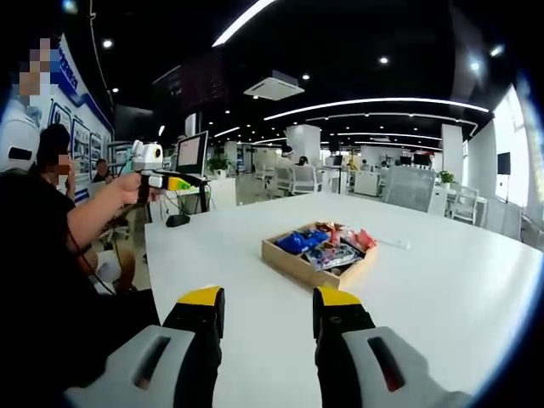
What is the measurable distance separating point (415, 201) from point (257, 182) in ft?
14.02

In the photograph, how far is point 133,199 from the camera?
340 millimetres

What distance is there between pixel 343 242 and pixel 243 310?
23.5 cm

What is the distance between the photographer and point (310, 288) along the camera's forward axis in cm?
29.6

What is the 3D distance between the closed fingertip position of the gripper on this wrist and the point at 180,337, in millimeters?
90

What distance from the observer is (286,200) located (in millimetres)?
1019

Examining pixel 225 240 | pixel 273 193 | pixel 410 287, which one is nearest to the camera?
pixel 410 287

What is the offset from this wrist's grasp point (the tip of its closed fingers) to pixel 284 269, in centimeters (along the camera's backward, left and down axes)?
(-22.5, -2.0, 7.4)

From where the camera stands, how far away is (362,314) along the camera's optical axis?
6.5cm

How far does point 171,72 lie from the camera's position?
2.372ft

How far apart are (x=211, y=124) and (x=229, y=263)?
18.919 feet

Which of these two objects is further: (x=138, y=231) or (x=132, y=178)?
(x=138, y=231)

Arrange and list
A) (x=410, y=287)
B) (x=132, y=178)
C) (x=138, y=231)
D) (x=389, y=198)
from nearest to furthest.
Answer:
1. (x=410, y=287)
2. (x=132, y=178)
3. (x=389, y=198)
4. (x=138, y=231)

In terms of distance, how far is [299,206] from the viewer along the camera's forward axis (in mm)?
882

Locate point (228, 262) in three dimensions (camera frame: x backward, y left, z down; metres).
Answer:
(-0.387, 0.093, 0.125)

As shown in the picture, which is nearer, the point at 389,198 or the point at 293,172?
the point at 389,198

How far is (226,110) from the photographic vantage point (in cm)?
460.7

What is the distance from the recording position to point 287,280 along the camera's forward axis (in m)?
0.32

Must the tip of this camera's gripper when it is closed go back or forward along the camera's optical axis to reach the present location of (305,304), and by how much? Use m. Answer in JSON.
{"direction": "forward", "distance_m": 0.128}

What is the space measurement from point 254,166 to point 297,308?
5059 mm

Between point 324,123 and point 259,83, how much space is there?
323.8 centimetres

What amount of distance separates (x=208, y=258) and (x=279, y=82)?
3259 mm

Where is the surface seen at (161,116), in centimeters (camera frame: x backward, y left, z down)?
(-87.0, 68.0, -56.9)

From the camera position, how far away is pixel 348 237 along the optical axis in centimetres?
37.0

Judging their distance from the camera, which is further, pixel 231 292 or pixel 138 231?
pixel 138 231

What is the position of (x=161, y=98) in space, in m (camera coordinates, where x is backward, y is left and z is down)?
(-0.812, 0.668, -0.680)

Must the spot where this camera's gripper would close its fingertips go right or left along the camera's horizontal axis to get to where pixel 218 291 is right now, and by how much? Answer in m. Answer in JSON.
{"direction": "left", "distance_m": 0.041}
